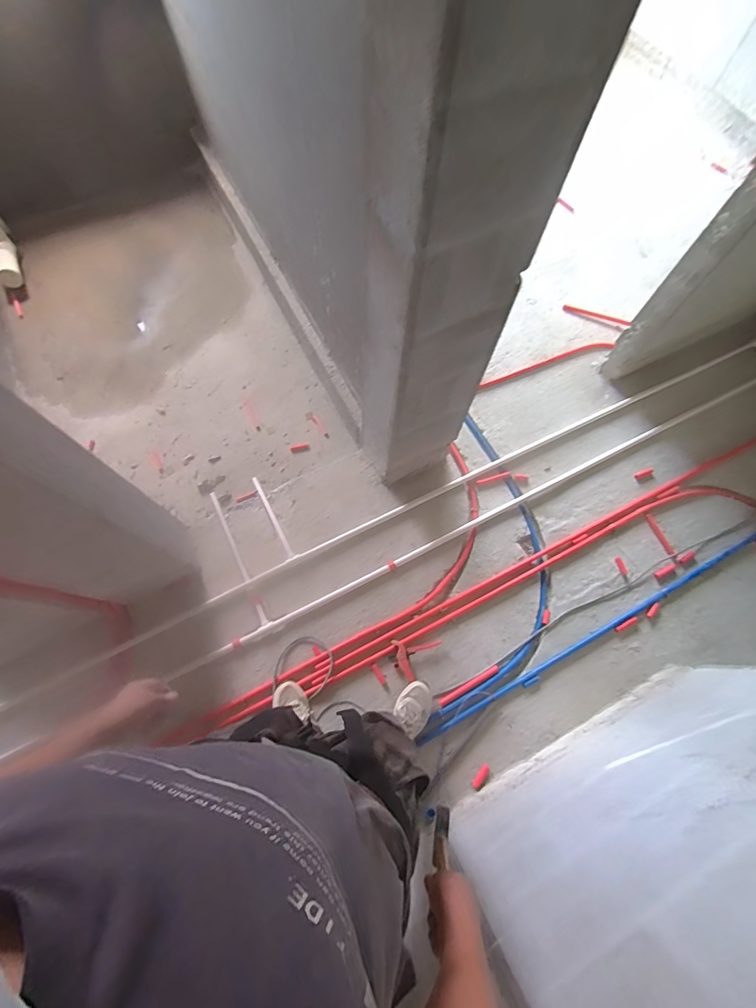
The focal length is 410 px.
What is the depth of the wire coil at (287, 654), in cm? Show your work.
Edges: (308, 635), (308, 699)
Actual size ≈ 22.4 cm
Size in the image = 699 - 635 = 64 px
Depth = focal length · actual size / size in the image = 410 · 22.4 / 64 = 143.5 cm
